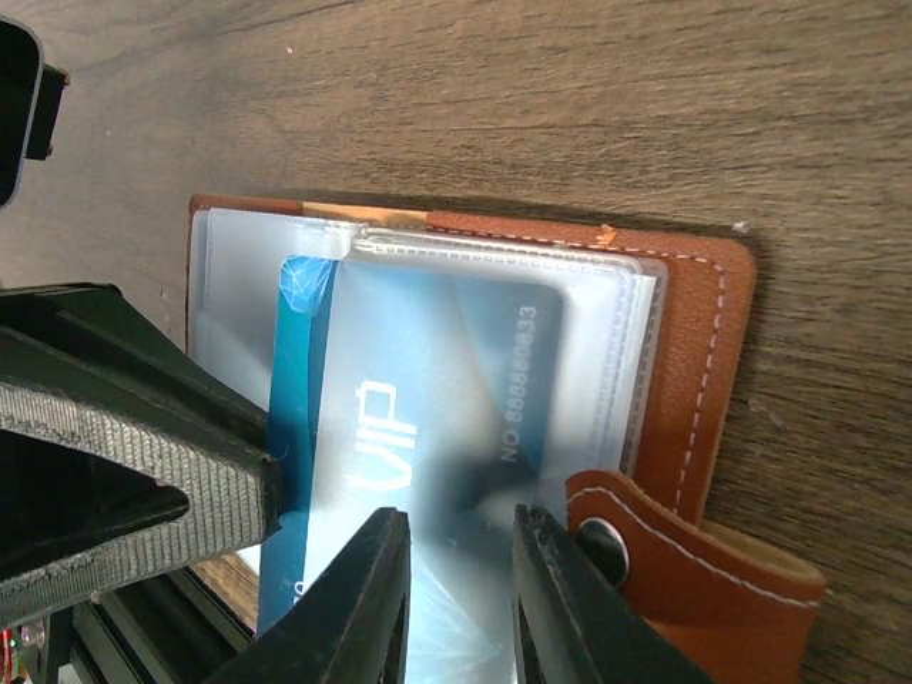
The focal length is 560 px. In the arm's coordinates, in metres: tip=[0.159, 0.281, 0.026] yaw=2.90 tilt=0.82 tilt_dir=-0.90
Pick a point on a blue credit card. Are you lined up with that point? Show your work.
Blue credit card: pixel (419, 369)
Going straight down, the gripper lands at: (478, 536)
Gap right in the picture ≈ -0.008 m
Gap up in the picture ≈ 0.030 m
Picture right, in the arm's axes = (cos(yaw), sin(yaw)) = (cos(2.90), sin(2.90)) = (-0.971, 0.239)
Picture up, in the arm's axes = (-sin(yaw), cos(yaw)) = (-0.239, -0.971)
Move = gap right · picture right + gap up · picture up = -0.008 · (-0.971, 0.239) + 0.030 · (-0.239, -0.971) = (0.001, -0.031) m
New position = tip + move = (0.159, 0.281) + (0.001, -0.031) = (0.160, 0.250) m
Distance to move = √(0.001² + (-0.031)²) = 0.031 m
Lined up (within 0.02 m)? 0.031 ≥ 0.02, so no
